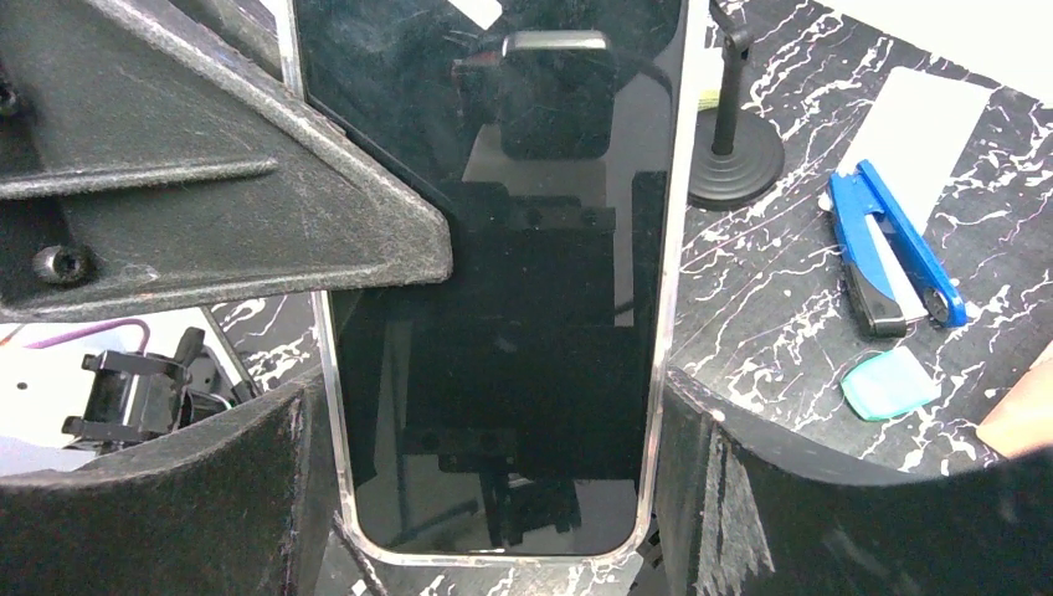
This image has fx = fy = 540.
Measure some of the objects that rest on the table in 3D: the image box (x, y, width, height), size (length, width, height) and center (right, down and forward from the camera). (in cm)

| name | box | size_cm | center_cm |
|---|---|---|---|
| turquoise eraser | [841, 346, 99, 75] | [5.5, 4.3, 2.2] | [26.8, 6.8, 40.0] |
| blue stapler | [829, 160, 138, 176] | [14.6, 6.6, 3.6] | [27.9, -3.3, 43.4] |

